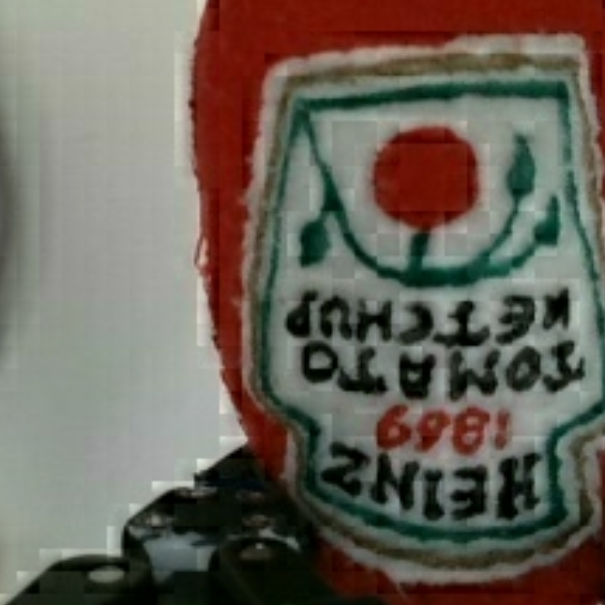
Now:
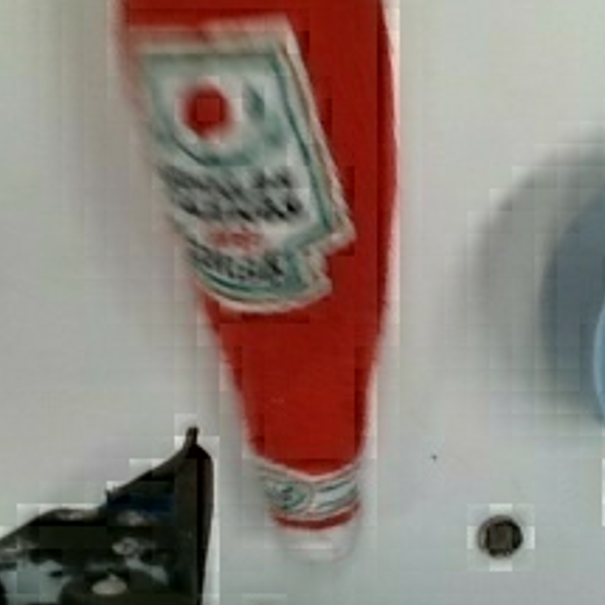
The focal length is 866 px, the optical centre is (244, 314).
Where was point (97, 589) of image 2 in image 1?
on the gripper
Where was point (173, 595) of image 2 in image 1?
on the gripper
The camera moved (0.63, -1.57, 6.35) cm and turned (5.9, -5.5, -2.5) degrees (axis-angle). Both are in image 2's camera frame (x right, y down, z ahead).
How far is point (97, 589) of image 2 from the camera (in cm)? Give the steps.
In image 1: it moves with the camera, so can't triangulate
Estimated depth: about 10.2 cm
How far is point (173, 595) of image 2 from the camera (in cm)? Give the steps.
In image 1: it moves with the camera, so can't triangulate
Estimated depth: about 10.1 cm
